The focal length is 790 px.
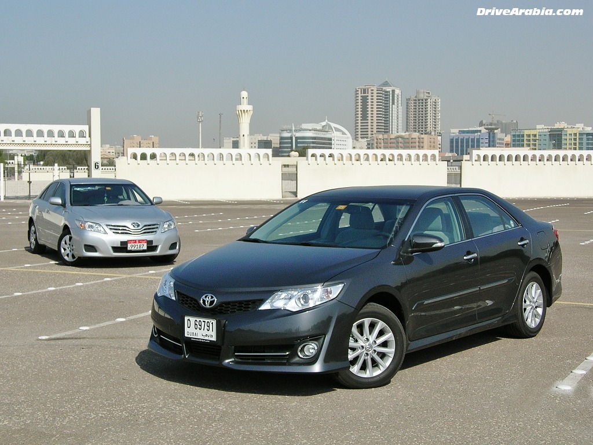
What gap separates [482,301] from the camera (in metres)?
6.79

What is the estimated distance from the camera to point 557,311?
8852 millimetres

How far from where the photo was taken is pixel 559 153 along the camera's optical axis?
50812 millimetres

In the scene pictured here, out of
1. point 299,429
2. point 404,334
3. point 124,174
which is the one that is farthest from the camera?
point 124,174

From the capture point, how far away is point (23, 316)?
844cm

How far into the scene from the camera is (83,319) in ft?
27.1

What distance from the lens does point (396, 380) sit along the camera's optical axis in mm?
5922

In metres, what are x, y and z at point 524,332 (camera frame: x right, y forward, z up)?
(2.11, 7.36, -1.02)

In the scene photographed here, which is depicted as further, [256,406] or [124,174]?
[124,174]

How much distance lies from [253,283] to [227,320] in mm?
326

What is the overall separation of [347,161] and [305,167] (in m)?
2.76

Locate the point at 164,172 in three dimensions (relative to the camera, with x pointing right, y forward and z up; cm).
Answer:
(-757, 4559, 284)

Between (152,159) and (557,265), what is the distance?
3948 centimetres

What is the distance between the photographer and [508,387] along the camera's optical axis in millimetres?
5750

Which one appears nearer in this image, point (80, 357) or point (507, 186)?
point (80, 357)

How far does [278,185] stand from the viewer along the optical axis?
47.9 metres

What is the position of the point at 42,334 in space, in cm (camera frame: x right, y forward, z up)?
(-240, 750, -106)

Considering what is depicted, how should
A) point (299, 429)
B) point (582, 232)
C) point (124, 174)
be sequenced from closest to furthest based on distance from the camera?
point (299, 429) → point (582, 232) → point (124, 174)

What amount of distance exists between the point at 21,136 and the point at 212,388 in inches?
1633

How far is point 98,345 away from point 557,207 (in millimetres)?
31069

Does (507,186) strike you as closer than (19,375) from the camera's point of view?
No

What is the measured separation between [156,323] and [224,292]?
0.79 metres

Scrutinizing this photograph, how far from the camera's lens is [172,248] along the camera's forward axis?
41.9ft
